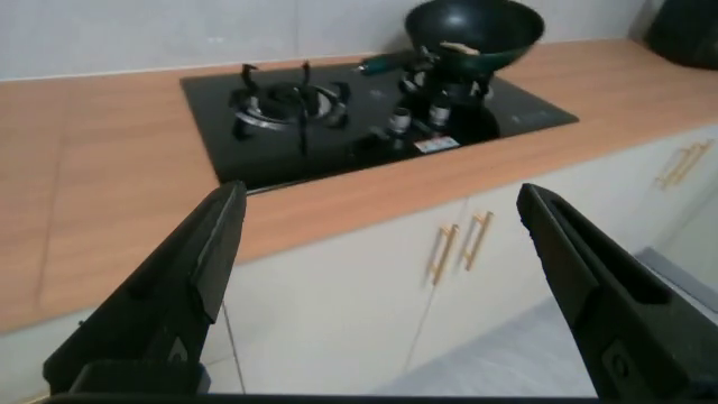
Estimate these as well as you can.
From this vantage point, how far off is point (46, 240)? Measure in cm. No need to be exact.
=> 40 centimeters
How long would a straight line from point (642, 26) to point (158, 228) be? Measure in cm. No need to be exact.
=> 167 centimeters
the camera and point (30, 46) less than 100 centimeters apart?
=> yes
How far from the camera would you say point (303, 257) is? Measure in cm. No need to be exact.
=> 50 centimeters
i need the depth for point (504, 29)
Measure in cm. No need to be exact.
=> 77 centimeters
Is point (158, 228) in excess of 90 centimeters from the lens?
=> no
